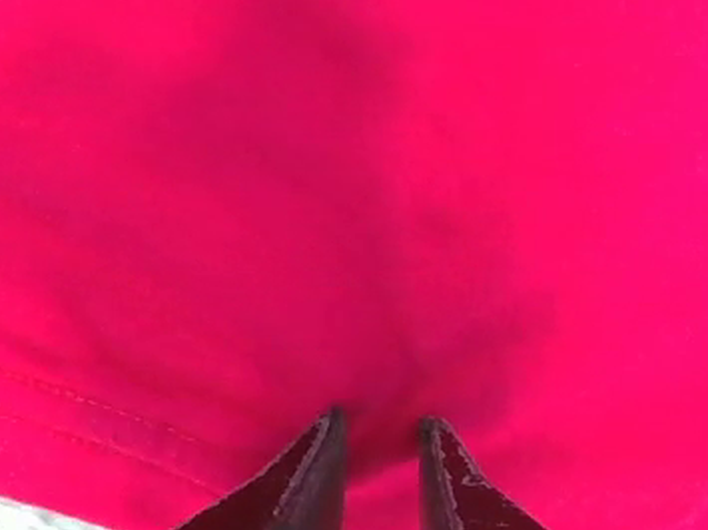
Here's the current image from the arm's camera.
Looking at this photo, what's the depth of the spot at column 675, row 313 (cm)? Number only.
14.2
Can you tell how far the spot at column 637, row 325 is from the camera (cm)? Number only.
14.3
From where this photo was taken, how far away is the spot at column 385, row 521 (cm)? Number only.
15.6
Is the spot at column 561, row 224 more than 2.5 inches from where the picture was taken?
yes
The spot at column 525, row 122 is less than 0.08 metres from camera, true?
no
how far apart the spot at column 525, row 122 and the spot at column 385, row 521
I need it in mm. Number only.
83
